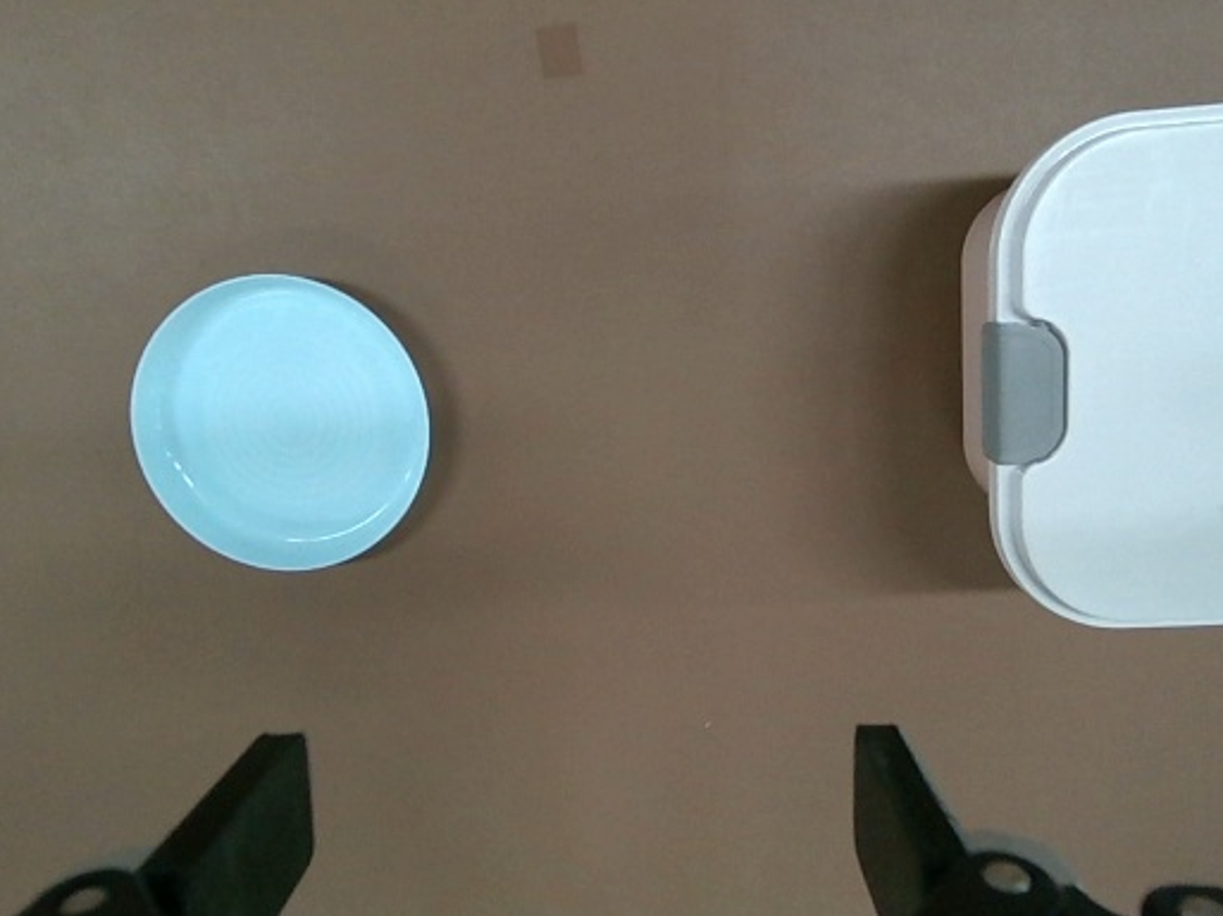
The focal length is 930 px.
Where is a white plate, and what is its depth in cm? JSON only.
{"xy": [275, 394], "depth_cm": 57.7}
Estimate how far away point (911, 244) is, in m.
0.553
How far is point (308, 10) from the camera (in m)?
0.541
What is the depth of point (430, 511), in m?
0.590
